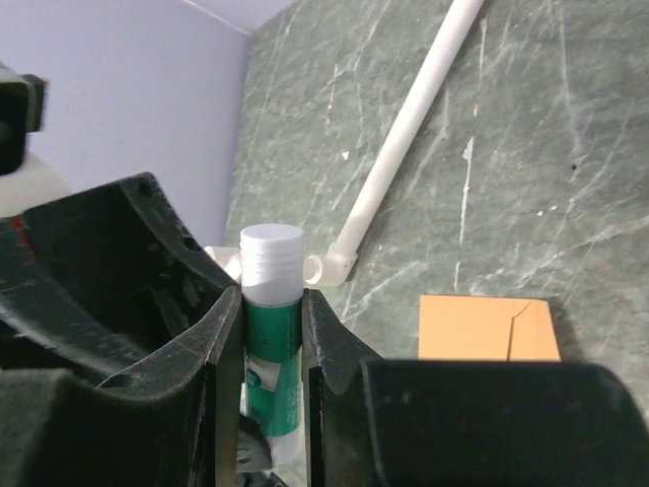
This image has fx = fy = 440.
In camera coordinates, pixel (294, 19) has a depth of 69.6 centimeters.
The real-world distance between pixel (627, 319) and pixel (263, 241) is approximately 28.4 centimeters.
As for pixel (594, 310) and pixel (263, 241), the farther away is pixel (594, 310).
The real-world distance between pixel (594, 310) and pixel (478, 187) is approximately 13.8 centimeters.
The distance from the camera to pixel (627, 319) is 30.3 centimeters.
